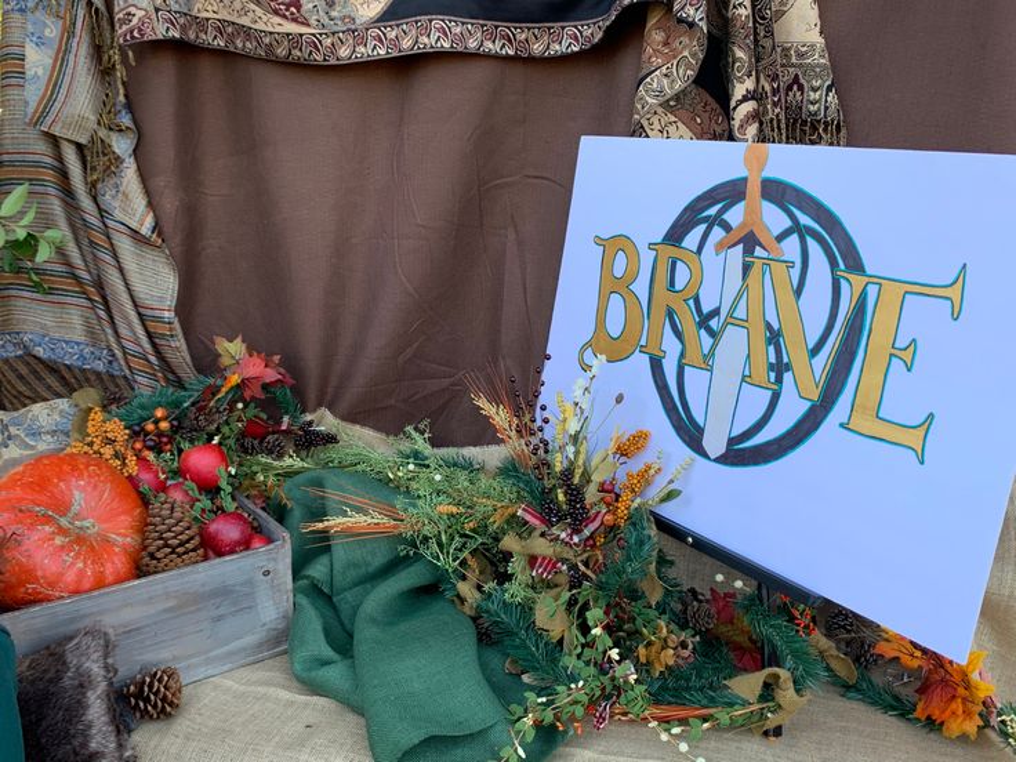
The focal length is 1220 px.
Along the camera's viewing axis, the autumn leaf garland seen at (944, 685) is 1.32 m out.
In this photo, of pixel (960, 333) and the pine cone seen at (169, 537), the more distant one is the pine cone seen at (169, 537).
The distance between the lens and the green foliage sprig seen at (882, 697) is 1.37 m.
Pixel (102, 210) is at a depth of 1.86 m.
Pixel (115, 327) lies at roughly 1.91 m from the camera.
